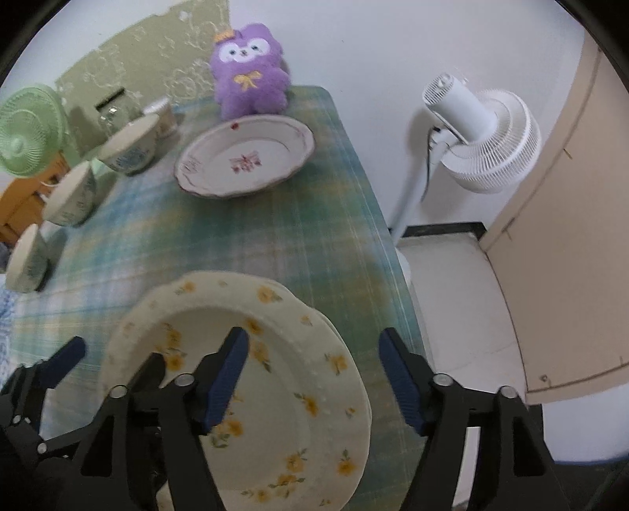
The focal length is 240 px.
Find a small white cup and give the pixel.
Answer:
(163,114)

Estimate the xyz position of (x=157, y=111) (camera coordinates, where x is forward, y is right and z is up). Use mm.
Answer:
(304, -284, 288)

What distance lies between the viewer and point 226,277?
0.546ft

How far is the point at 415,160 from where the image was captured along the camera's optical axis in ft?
2.20

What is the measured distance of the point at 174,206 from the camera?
0.26 metres

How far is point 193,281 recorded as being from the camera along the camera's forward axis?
0.17 meters

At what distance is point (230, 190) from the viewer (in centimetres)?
22.2

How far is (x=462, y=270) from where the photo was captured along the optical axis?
1.01 m

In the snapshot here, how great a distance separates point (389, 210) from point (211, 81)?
755 mm

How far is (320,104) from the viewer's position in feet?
1.23

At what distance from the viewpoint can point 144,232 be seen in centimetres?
24.5

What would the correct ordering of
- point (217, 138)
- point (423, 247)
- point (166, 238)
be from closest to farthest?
point (166, 238)
point (217, 138)
point (423, 247)

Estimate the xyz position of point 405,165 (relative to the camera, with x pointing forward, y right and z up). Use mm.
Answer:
(689, 297, 335)

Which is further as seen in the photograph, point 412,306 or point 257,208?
point 257,208

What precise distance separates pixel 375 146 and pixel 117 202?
2.113 ft

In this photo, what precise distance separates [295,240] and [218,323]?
10.7cm

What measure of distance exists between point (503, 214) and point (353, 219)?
1.06 m

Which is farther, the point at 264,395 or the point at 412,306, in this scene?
the point at 412,306
